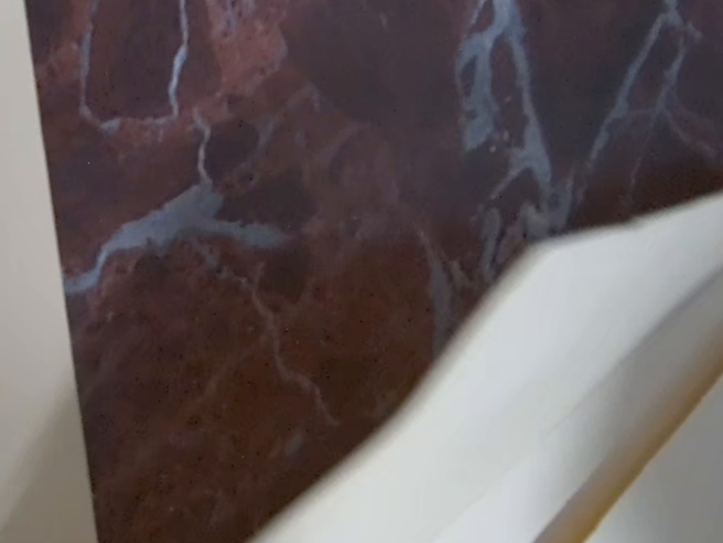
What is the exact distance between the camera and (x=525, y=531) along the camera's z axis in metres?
0.142

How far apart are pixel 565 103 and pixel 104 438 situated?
0.334 ft

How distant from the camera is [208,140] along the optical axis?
0.113m

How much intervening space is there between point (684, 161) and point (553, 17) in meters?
0.040

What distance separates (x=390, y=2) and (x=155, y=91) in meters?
0.045

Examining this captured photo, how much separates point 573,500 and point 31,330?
100 mm

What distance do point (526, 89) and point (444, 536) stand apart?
0.244 ft

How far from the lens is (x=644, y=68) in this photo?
0.167 meters

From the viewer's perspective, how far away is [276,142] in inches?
4.70

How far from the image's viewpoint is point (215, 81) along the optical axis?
0.113 m

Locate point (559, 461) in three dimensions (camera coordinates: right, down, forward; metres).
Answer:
(0.031, 0.031, 0.147)

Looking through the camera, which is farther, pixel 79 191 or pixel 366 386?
pixel 366 386

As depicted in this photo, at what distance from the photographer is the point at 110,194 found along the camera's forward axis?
0.103 m

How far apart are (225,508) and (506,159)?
0.249 ft

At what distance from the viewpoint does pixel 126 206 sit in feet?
0.342

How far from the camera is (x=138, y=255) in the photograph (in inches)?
4.14

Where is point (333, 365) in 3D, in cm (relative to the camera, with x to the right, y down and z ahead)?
(-0.6, 1.4, 12.5)

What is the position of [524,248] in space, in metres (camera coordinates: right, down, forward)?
(0.026, -0.003, 0.149)

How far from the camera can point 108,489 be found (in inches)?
3.99
